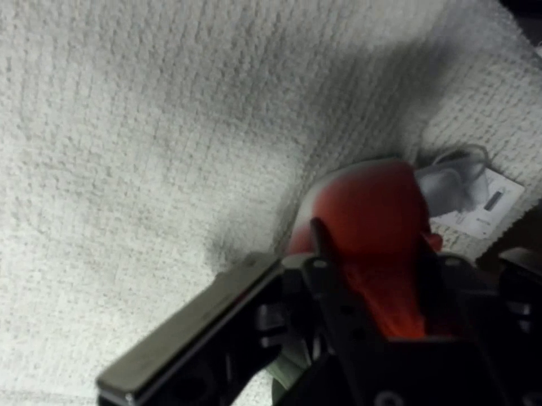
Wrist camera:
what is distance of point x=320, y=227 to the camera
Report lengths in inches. 6.1
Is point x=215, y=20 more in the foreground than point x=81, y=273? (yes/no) yes
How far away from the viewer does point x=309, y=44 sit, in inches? 6.0
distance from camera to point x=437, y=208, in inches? 7.3
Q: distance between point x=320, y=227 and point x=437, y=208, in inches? 2.6
